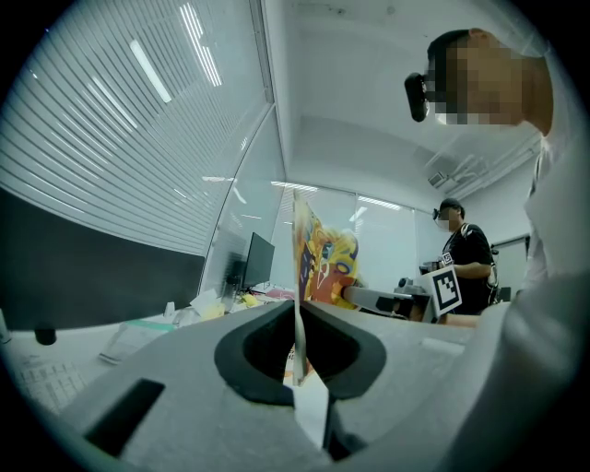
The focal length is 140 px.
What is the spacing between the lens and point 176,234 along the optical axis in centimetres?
44.1

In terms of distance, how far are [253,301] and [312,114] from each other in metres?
3.13

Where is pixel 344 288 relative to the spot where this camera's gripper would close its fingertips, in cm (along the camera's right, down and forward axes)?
(6.9, 3.4, 9.2)

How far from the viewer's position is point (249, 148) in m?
0.86

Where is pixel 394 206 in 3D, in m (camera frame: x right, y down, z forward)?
(1.762, -0.452, 2.156)

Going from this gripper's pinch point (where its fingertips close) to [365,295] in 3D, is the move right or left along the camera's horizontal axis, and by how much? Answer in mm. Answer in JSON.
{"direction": "right", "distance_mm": 91}

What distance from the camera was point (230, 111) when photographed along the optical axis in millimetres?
557

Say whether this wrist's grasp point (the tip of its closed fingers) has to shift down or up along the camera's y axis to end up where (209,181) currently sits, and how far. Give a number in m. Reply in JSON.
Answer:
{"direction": "up", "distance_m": 0.297}

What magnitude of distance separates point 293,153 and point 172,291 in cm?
258.7

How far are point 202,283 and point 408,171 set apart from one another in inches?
140.64

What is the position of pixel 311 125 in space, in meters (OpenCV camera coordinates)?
(0.326, -2.189, 2.437)

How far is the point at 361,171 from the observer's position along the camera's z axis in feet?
7.35

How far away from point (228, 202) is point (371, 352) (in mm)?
871

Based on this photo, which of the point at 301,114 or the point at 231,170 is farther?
the point at 301,114

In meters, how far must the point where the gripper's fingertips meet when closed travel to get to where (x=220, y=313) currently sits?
0.57

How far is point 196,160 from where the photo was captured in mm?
465

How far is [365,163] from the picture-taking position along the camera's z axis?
226.7cm

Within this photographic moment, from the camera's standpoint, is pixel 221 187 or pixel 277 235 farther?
pixel 277 235

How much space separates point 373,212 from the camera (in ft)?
7.02

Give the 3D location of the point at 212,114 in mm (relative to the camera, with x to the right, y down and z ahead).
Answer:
(-367, -523, 451)

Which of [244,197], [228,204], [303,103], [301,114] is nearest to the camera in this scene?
[228,204]

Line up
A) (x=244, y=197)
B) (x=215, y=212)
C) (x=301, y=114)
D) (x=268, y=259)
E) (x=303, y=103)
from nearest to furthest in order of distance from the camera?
(x=215, y=212)
(x=244, y=197)
(x=268, y=259)
(x=303, y=103)
(x=301, y=114)

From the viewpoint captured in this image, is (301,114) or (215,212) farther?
(301,114)

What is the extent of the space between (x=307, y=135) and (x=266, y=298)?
283.4 centimetres

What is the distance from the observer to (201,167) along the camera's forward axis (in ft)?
1.65

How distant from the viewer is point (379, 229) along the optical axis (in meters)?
2.08

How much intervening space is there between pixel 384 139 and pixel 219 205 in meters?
3.40
